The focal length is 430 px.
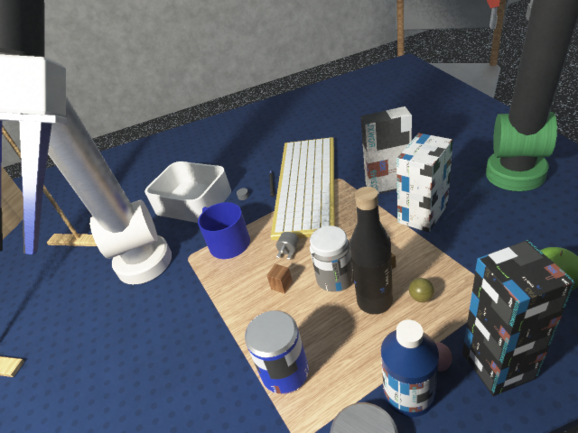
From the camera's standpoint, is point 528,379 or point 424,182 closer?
point 528,379

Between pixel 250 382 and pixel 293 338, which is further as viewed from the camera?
pixel 250 382

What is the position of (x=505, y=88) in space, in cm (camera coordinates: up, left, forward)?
(75.0, -127.0, 249.6)

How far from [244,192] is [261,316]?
0.445 meters

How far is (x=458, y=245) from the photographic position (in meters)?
0.776

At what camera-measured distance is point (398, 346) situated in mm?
505

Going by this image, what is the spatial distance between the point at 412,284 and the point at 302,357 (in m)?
0.218

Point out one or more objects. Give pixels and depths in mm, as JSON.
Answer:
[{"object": "jar", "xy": [331, 258], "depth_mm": 688}, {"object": "bottle", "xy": [371, 255], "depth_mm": 608}, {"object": "box", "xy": [514, 315], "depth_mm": 454}, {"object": "block", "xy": [279, 278], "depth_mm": 741}]

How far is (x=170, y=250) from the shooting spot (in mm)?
891

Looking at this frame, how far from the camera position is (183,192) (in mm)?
1060

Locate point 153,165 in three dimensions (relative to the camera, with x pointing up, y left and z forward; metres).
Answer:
(0.143, 0.382, 1.194)

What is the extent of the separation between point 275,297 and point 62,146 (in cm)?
41.9

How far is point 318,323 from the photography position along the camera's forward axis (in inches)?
27.72

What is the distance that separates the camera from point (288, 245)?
2.675ft

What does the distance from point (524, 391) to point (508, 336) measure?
14.6 cm

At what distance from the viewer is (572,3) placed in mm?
608

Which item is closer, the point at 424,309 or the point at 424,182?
the point at 424,309

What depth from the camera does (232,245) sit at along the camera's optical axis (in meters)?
0.839
